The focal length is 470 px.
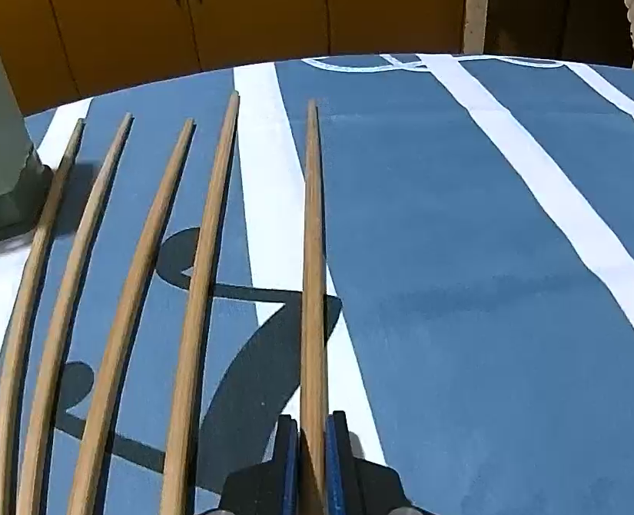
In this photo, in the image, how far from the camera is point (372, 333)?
0.15 m

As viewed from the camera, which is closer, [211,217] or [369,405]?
[369,405]

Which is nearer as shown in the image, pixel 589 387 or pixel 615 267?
pixel 589 387

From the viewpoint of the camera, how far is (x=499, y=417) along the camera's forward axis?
12.9 centimetres

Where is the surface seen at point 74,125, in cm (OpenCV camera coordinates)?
(-16.0, -9.1, 27.8)

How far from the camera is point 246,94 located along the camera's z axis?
28.4 cm

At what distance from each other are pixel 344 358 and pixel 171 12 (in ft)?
4.28

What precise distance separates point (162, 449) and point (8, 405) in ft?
0.20

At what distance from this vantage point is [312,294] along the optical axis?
0.16 m

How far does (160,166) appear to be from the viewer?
232mm

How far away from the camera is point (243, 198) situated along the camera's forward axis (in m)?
0.21

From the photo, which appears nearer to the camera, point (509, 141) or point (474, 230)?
point (474, 230)

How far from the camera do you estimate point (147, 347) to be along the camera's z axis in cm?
15.2

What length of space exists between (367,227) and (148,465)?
0.396 feet

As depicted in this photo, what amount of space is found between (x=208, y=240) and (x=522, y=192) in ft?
0.47

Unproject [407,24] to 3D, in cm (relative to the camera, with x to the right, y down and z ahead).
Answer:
(27.0, -70.6, 129.3)

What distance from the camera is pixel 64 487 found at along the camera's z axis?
11.6 cm

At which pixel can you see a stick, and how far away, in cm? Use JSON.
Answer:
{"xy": [313, 287], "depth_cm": 16.5}
